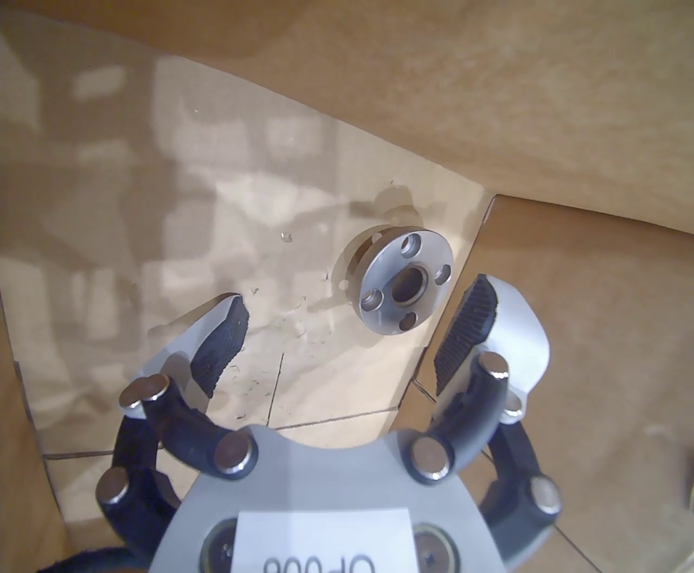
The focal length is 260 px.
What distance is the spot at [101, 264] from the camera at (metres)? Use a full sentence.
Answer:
Measured from the camera, the spot at [101, 264] is 0.093 metres away.
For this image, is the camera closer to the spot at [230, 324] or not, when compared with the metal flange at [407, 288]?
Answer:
Yep
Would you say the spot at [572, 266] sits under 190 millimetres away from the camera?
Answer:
Yep
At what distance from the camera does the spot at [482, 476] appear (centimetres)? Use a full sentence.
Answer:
The spot at [482, 476] is at a depth of 14.4 centimetres.
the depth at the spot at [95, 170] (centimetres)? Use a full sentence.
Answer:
Measured from the camera, the spot at [95, 170] is 8.3 centimetres away.
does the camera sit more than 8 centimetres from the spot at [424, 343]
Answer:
Yep
